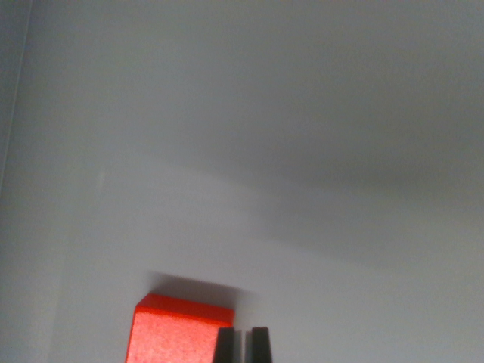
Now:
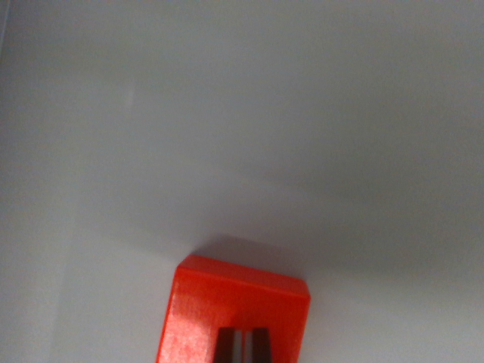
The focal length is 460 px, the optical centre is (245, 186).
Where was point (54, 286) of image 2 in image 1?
[48, 319]
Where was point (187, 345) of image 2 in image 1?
[145, 361]
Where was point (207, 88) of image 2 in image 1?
[158, 170]
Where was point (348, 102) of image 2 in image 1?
[260, 178]
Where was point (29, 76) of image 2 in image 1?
[25, 166]
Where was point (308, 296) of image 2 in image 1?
[231, 323]
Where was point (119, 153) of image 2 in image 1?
[94, 219]
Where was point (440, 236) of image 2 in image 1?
[331, 274]
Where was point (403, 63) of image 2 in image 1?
[299, 150]
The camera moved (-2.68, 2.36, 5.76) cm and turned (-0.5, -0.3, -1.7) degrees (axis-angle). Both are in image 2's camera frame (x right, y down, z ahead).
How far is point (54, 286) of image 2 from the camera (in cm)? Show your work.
Same point in image 1: (48, 319)
Lens distortion: small
Corrected for the turn = (48, 319) rotated by (0.5, 0.3, 1.7) degrees = (48, 309)
Parallax in y = 309 - 286 = 23 px
Pixels from centre = 309 - 186 = 123 px
Depth = (focal length * move down - pixels from centre * move ahead) / parallax = (460 * 2.36 - 123 * 5.76) / 23 = (1085.6 - 708.48) / 23 = 377.12 / 23 = 16.4 cm
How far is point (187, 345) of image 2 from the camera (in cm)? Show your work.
Same point in image 1: (145, 361)
Lens distortion: small
Corrected for the turn = (145, 361) rotated by (0.5, 0.3, 1.7) degrees = (143, 353)
Parallax in x = 143 - 187 = -44 px
Pixels from centre = 143 - 245 = -102 px
Depth = (focal length * move right - pixels from centre * move ahead) / parallax = (460 * (-2.68) - (-102) * 5.76) / (-44) = (-1232.8 - (-587.52)) / (-44) = -645.28 / (-44) = 14.7 cm
